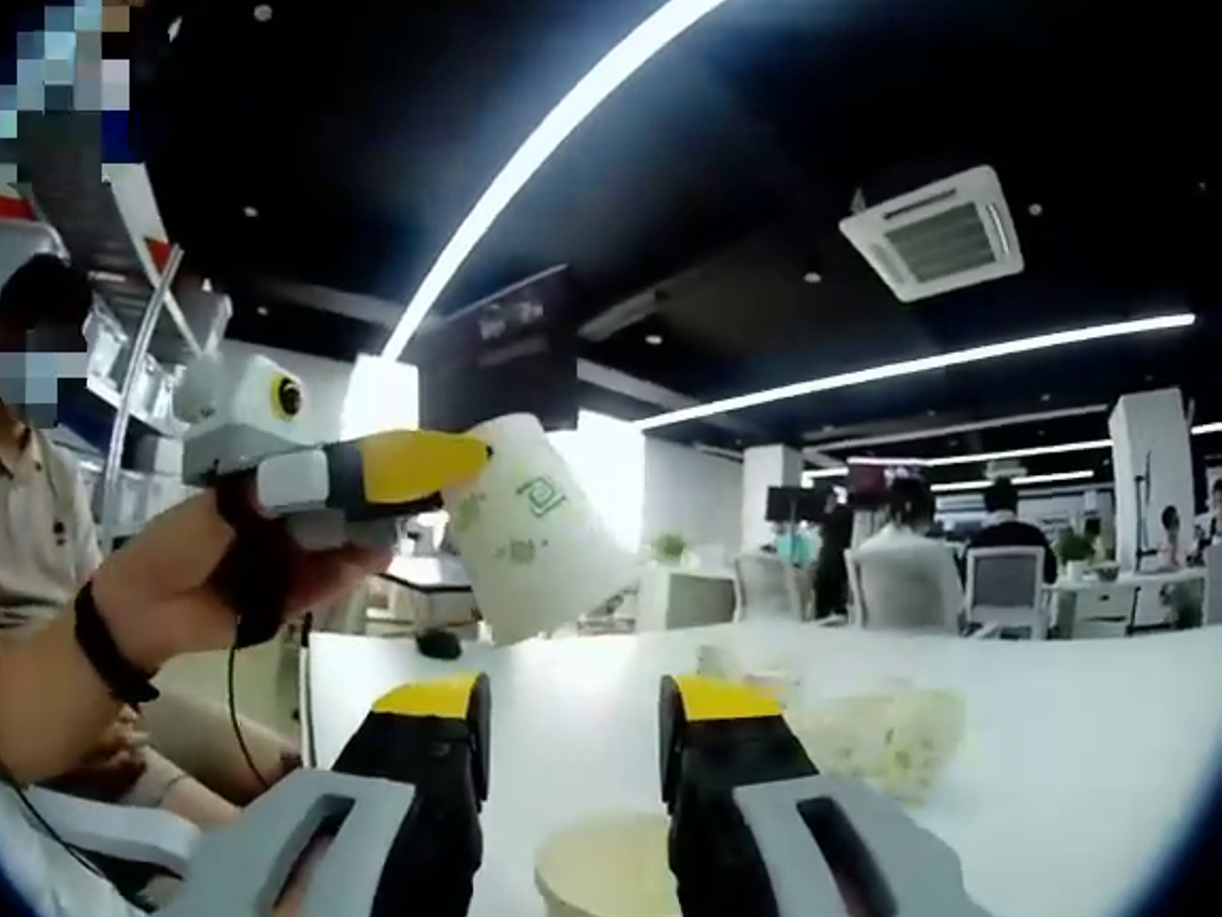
Camera-to-paper cup @ (539, 552) range? Answer: 157 millimeters
What does the paper cup @ (539, 552) measure across? Answer: 52 millimeters
